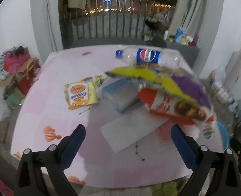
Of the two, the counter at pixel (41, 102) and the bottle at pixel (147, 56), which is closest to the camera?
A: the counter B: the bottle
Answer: A
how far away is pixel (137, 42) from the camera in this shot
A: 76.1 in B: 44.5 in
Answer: A
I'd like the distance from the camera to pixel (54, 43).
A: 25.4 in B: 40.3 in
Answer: B
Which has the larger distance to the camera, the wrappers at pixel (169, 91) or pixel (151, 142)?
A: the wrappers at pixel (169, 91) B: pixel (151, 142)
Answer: B
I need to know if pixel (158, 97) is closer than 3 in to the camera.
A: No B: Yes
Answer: A
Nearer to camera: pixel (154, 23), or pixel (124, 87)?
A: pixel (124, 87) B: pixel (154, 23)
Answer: A
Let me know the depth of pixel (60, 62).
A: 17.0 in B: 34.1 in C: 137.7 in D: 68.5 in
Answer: A
